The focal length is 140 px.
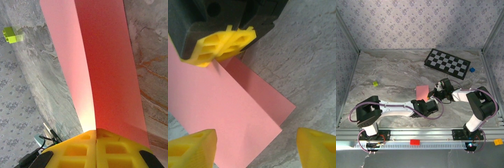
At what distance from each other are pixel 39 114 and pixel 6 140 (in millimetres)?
187

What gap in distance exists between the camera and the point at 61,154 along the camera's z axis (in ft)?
0.21

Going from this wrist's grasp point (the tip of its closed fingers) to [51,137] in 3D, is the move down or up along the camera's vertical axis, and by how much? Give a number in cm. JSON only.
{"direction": "down", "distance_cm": 18.4}

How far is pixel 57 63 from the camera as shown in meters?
0.19

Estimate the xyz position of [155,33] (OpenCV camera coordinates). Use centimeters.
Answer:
(3.3, -2.4, 6.0)

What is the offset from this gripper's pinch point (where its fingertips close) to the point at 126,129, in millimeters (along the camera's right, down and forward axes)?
(21, -4, -1)

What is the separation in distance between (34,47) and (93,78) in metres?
0.22

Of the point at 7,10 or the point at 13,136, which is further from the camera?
the point at 13,136

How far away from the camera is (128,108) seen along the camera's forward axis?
0.285 feet

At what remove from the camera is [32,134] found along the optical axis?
737 millimetres

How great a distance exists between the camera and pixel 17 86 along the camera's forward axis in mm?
672

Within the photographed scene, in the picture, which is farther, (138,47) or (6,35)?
(6,35)

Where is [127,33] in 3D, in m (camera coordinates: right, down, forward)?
(0.024, -0.028, 0.073)

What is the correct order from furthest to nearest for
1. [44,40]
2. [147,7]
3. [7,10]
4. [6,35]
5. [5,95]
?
1. [5,95]
2. [6,35]
3. [7,10]
4. [44,40]
5. [147,7]

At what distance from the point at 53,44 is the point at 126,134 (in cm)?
13.8

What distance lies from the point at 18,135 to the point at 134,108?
0.76m

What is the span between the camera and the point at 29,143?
2.414ft

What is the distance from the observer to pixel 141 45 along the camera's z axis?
69 mm

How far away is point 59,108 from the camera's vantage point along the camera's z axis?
294 millimetres

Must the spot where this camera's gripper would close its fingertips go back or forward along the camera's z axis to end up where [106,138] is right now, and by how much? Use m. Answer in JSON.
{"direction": "back", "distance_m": 0.018}

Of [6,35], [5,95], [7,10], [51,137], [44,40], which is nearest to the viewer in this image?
[44,40]

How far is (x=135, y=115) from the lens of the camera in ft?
0.29

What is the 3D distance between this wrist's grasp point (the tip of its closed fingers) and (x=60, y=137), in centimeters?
38.4

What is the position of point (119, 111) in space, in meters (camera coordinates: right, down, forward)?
(0.024, 0.018, 0.089)

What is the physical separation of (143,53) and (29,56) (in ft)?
1.06

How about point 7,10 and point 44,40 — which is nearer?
point 44,40

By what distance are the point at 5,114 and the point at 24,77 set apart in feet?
0.63
